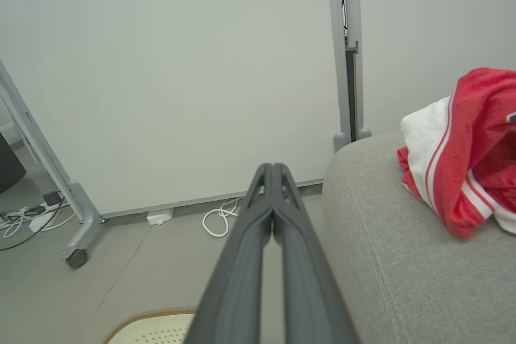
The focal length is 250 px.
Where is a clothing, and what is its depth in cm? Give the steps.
Position in the image: (503, 152)
Edge pixels: (500, 69), (500, 227)
Span in pixels = 227 − 69 = 158 px
True span ≈ 15.3 cm
Depth = focal length × true span ÷ span in pixels = 250 × 15.3 ÷ 158 = 24.2 cm
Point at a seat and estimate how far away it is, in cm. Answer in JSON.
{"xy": [409, 262], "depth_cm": 24.5}
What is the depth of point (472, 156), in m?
0.23
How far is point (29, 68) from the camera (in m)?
0.70
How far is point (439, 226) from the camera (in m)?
0.26
